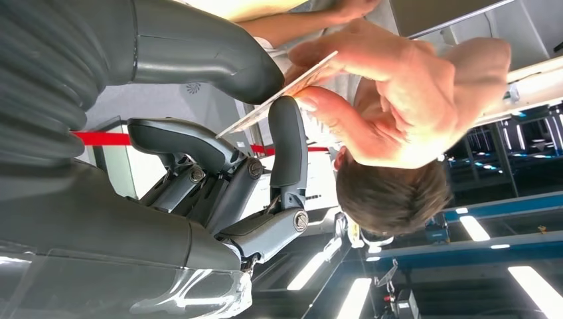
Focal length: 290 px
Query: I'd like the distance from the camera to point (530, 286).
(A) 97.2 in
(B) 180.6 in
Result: (A) 97.2 in
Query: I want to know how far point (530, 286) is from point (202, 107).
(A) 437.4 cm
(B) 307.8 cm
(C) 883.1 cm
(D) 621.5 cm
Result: (B) 307.8 cm
